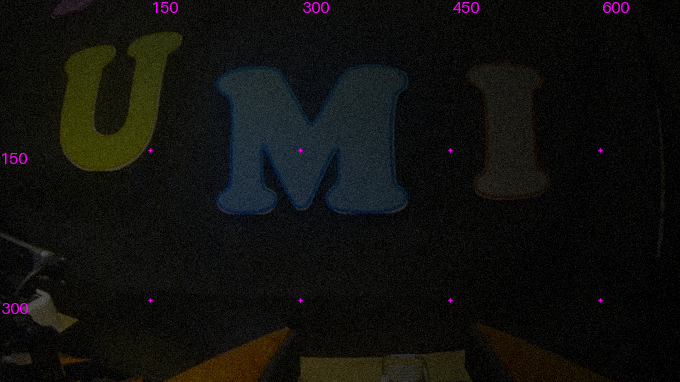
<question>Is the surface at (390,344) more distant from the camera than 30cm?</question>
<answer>yes</answer>
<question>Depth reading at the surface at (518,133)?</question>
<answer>57.0cm</answer>
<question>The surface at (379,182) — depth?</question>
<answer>58.0cm</answer>
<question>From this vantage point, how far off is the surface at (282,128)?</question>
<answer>57.3cm</answer>
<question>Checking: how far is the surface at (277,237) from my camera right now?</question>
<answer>59.3cm</answer>
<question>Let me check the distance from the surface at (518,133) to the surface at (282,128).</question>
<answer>43.1cm</answer>
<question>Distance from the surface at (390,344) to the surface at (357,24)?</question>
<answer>69.6cm</answer>
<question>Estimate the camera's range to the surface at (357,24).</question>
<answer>55.9cm</answer>
